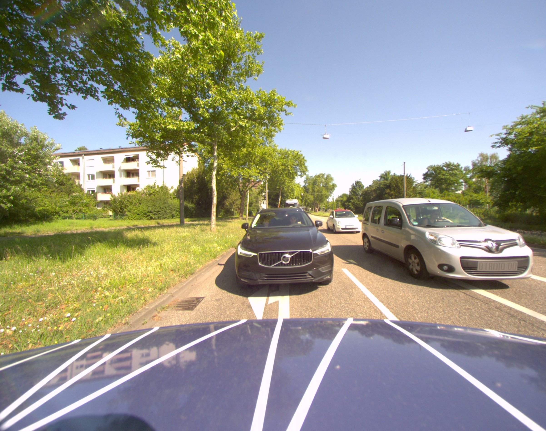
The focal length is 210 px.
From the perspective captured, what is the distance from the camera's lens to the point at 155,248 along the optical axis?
8.36 m

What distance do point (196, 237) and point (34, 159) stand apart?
50.3 feet

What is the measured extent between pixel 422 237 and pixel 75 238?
15.4m

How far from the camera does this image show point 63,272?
17.6 feet

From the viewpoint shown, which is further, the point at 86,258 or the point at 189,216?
the point at 189,216

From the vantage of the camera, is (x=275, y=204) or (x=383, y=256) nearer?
(x=383, y=256)

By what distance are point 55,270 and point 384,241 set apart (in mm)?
7856

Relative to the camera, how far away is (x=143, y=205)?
27121 millimetres

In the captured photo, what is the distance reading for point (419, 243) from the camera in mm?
3974

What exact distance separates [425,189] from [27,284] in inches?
2091

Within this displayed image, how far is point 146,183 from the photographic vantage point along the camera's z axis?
3785cm

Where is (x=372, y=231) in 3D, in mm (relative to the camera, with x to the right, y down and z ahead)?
(3095, 499, 6276)

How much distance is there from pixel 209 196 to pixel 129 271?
108 feet

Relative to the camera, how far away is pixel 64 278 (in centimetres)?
489

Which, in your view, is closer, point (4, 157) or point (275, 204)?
point (4, 157)

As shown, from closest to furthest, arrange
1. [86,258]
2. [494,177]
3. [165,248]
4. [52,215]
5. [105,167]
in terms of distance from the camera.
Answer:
[86,258] → [165,248] → [494,177] → [52,215] → [105,167]

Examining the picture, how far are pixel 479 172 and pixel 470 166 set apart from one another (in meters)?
48.3

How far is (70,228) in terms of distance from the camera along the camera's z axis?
17.2m

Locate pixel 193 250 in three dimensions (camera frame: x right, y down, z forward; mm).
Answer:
(-3016, 1346, 8017)

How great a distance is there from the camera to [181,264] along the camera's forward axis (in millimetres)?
5697

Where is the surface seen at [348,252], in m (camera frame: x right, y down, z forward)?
(2.89, 1.40, 7.71)

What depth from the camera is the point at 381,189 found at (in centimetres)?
5127

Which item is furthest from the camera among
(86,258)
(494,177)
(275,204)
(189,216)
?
(275,204)
